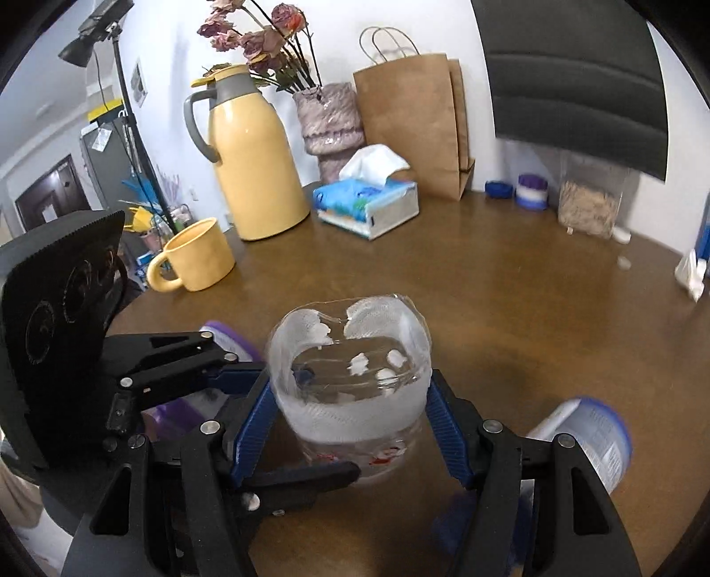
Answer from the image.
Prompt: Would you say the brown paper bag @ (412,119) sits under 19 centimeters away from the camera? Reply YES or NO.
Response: NO

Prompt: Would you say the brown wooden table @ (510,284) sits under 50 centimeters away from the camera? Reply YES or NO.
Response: YES

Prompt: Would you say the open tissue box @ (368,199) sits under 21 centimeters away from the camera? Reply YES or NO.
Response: NO

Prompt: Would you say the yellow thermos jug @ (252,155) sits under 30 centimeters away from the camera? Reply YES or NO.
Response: NO

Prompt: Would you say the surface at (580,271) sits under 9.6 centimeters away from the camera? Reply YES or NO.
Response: NO

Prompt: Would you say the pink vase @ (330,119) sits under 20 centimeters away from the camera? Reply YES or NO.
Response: NO

